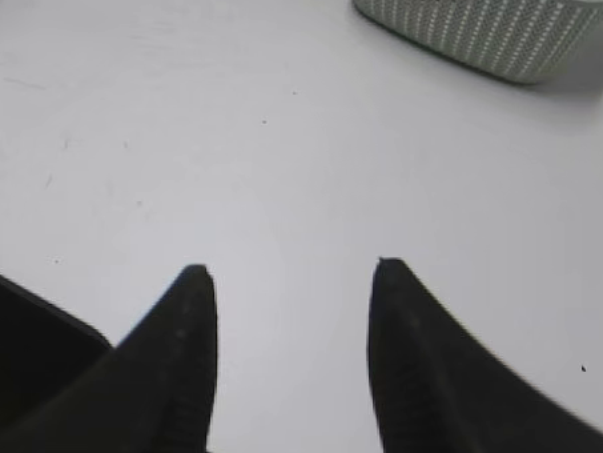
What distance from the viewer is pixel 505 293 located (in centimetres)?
38.4

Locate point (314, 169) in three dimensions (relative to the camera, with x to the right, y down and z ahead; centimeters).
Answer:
(0.9, -3.7, 42.5)

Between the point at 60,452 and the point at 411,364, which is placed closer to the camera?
the point at 60,452

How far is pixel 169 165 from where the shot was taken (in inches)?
16.48

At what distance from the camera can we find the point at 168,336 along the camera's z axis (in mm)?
92

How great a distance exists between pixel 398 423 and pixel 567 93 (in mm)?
441

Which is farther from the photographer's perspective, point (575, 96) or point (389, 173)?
point (575, 96)

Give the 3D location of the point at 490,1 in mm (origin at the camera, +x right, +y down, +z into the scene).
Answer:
(127, -151, 430)

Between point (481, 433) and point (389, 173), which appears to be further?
point (389, 173)

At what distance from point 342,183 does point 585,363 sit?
0.566ft

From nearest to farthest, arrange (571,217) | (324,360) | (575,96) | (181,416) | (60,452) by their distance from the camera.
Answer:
(60,452), (181,416), (324,360), (571,217), (575,96)

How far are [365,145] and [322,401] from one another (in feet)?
0.578

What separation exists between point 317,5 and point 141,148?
197 mm

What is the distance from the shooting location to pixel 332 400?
0.344 metres

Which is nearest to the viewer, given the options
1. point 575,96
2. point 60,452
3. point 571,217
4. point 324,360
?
point 60,452

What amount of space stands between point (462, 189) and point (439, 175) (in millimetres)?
17

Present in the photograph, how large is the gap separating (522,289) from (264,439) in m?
0.171

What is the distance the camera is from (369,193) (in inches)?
16.43

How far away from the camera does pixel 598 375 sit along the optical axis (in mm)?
361

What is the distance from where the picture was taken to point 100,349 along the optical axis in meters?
0.360

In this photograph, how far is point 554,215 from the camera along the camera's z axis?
0.418m

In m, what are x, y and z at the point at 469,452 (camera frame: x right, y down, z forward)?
(0.017, 0.022, 0.067)

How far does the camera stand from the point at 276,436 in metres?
0.333
